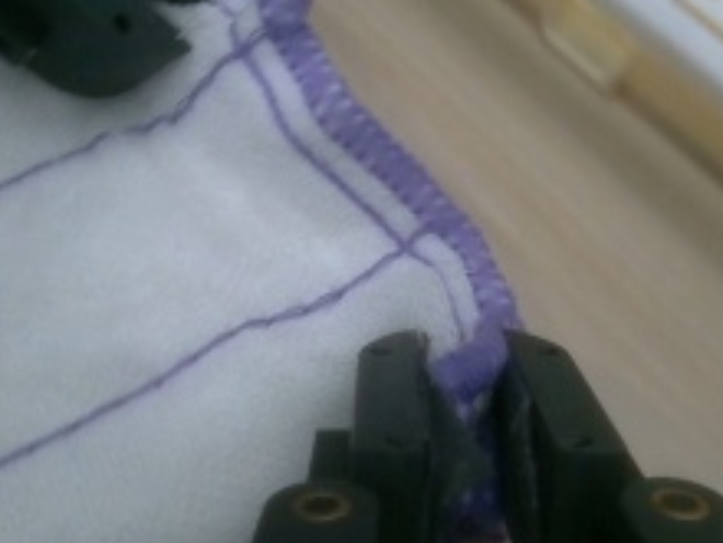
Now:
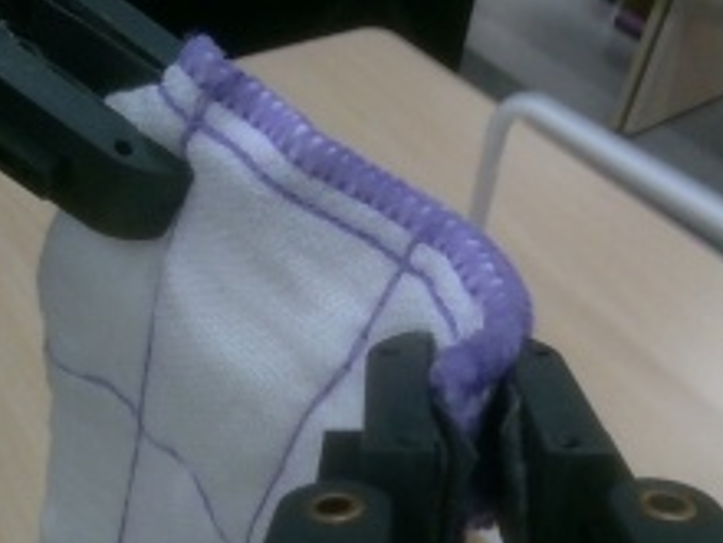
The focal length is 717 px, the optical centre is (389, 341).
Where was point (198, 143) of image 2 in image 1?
moved
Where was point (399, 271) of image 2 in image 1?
moved
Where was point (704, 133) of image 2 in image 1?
out of view
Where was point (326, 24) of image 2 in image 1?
out of view
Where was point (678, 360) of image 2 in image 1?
out of view
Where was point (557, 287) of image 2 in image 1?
out of view
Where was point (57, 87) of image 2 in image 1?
moved
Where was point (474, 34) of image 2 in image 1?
out of view
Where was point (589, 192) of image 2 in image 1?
out of view
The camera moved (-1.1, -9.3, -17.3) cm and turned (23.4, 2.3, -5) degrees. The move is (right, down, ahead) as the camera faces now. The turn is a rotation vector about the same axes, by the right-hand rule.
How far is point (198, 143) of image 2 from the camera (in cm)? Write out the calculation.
Match in image 1: it moved, so can't triangulate
Depth ≈ 11.4 cm
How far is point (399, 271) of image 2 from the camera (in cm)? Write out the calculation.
Match in image 1: it moved, so can't triangulate
Depth ≈ 10.6 cm
